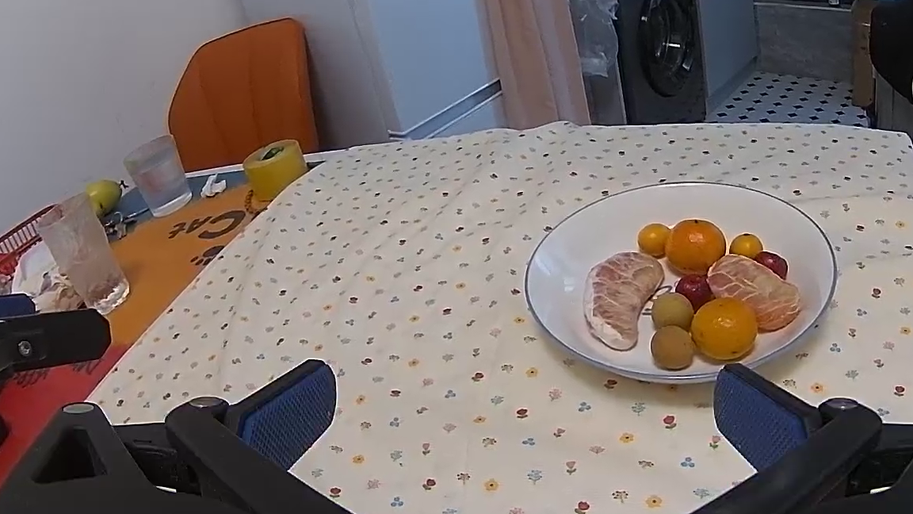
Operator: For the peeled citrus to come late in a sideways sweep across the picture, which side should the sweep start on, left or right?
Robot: left
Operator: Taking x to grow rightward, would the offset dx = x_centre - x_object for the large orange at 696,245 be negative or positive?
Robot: negative
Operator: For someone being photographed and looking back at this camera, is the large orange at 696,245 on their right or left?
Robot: left
